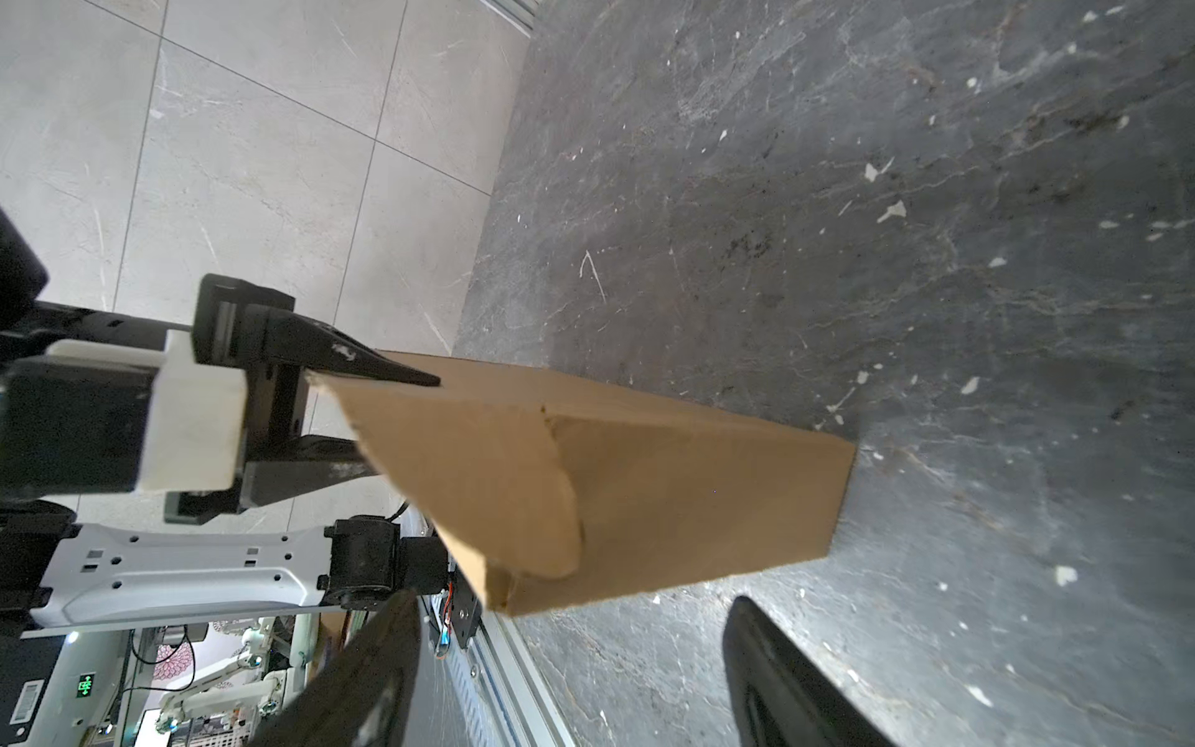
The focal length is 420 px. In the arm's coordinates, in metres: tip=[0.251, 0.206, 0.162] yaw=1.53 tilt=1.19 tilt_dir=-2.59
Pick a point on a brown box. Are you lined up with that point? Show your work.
Brown box: at (591, 491)
Spot straight below the gripper: (856, 590)
Error right in the image ≈ 0.001 m
Error up in the image ≈ 0.025 m
Image right, in the arm's axes = (cos(yaw), sin(yaw)) = (cos(1.53), sin(1.53)) = (0.041, 0.999)
Image up, in the arm's axes = (-sin(yaw), cos(yaw)) = (-0.999, 0.041)
Move = error right · image right + error up · image up = 0.001 · (0.041, 0.999) + 0.025 · (-0.999, 0.041) = (-0.025, 0.002) m
New position = tip + move = (0.251, 0.206) + (-0.025, 0.002) = (0.226, 0.208) m
Length of the move = √((-0.025)² + 0.002²) = 0.025 m
Lined up (within 0.02 m)? 0.025 ≥ 0.02, so no
